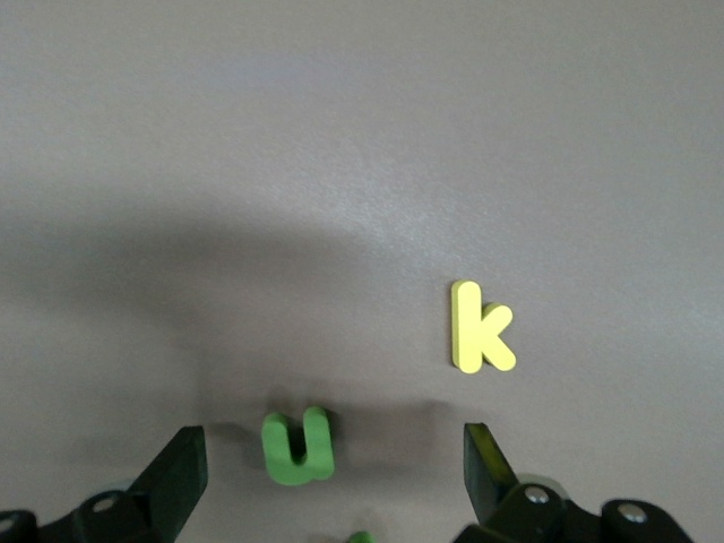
Prompt: Find the depth of the green foam U-shaped letter. Give it in cm. A rough figure will do. Don't guess: give "skip" if it isn't shown.
Response: 15

Prompt: Estimate the camera's range to pixel (327, 152). Give it in cm. A rough figure will do.
Response: 15

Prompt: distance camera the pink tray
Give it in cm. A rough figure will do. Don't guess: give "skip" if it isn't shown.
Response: skip

